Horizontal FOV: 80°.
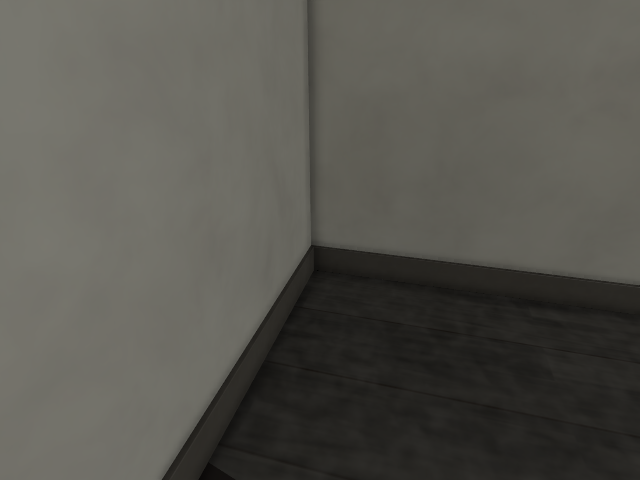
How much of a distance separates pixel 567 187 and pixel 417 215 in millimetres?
344

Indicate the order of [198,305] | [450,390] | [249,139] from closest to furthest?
[198,305] < [249,139] < [450,390]

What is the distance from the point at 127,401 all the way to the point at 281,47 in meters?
0.66

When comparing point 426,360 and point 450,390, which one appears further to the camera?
point 426,360

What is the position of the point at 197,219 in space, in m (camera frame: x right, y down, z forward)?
(-0.170, -0.028, 0.526)

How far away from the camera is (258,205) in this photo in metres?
0.72

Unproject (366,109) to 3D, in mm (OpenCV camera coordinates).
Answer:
(113, -317, 922)

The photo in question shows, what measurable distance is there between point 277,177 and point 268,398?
0.44 meters

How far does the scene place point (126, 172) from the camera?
39.0cm

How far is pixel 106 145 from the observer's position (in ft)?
1.19

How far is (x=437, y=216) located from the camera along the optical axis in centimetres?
99.1

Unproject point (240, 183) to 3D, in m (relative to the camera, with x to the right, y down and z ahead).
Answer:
(-0.134, -0.095, 0.640)

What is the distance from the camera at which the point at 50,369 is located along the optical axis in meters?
0.33

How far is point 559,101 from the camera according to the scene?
0.81 meters

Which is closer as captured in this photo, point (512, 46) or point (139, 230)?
point (139, 230)

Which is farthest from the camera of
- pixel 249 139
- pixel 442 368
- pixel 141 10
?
pixel 442 368

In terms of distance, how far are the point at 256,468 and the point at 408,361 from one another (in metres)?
0.37

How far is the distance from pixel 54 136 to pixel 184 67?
7.99 inches

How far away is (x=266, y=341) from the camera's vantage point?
818mm

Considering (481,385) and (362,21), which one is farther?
(362,21)

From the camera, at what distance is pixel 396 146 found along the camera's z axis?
3.089 feet

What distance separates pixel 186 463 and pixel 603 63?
1043mm

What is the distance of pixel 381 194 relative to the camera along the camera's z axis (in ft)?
3.30
